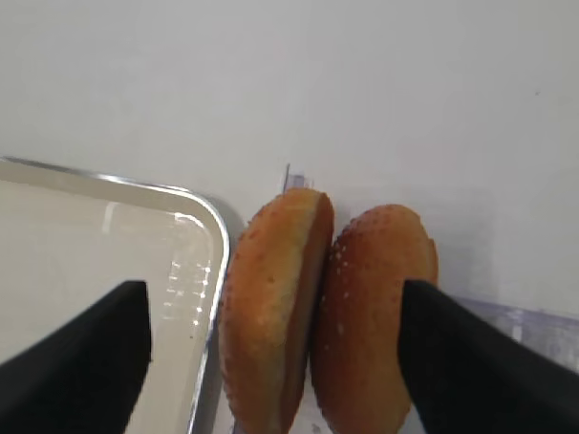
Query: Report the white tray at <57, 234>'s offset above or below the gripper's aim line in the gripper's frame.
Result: Down: 34 millimeters.
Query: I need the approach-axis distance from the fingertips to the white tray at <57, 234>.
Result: Around 125 millimeters.
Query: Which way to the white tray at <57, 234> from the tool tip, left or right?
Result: Left.
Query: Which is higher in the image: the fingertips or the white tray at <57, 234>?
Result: The white tray at <57, 234>.
